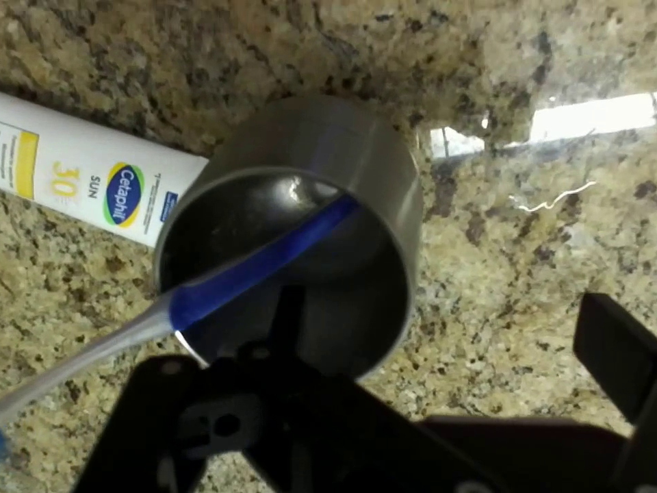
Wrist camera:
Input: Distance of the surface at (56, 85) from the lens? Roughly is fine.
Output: 247 mm, roughly.
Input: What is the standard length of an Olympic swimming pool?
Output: 50 metres
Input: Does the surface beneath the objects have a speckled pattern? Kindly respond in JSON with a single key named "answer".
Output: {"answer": "yes"}
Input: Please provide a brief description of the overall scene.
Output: The view looks down upon a speckled stone countertop on which a dark metallic cup and a white tube with printed labelling are placed. A slender implement with a blue section and a translucent section rests in the cup. Black parts of a gripper are visible along the lower edge and at the right.
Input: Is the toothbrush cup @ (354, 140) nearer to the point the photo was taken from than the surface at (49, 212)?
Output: yep
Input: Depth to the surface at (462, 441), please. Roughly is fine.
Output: Approximately 87 mm.
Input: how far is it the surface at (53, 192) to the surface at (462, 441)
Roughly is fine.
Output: 235 mm
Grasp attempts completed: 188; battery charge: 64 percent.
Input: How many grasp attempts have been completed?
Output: A total of 188 grasp attempts have been completed.
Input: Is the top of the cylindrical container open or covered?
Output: Open
